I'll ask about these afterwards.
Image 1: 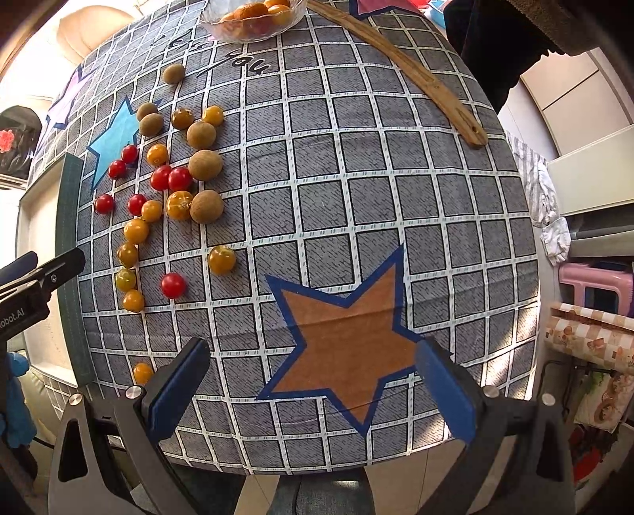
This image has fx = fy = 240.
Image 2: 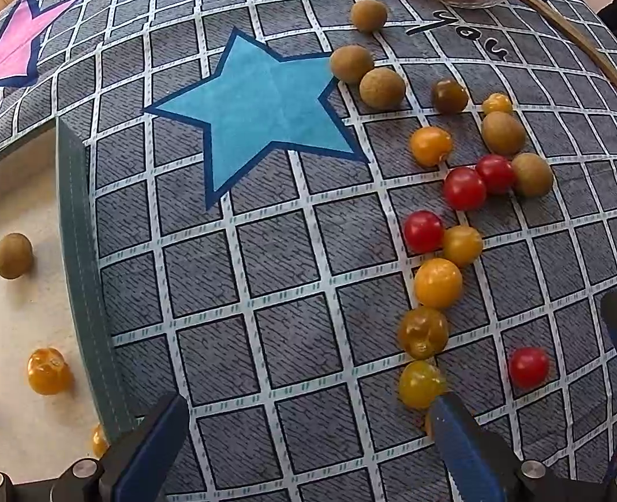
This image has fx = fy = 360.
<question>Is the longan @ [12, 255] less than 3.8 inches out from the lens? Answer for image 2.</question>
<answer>Nope</answer>
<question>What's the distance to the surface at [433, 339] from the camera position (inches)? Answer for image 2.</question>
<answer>5.7 inches</answer>
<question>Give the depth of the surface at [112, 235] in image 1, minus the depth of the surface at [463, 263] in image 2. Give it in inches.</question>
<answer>1.1 inches</answer>
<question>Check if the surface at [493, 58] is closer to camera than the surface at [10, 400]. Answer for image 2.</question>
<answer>Nope</answer>
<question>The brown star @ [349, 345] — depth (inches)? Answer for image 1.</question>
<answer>7.2 inches</answer>
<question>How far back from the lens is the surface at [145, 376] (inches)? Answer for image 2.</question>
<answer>6.1 inches</answer>
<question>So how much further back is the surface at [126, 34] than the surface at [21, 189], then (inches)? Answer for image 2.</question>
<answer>1.1 inches</answer>
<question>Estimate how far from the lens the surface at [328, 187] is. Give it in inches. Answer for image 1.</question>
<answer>7.2 inches</answer>
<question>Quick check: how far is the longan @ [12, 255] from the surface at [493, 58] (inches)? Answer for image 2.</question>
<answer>13.5 inches</answer>
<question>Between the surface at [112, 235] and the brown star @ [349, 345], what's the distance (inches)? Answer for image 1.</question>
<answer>10.0 inches</answer>
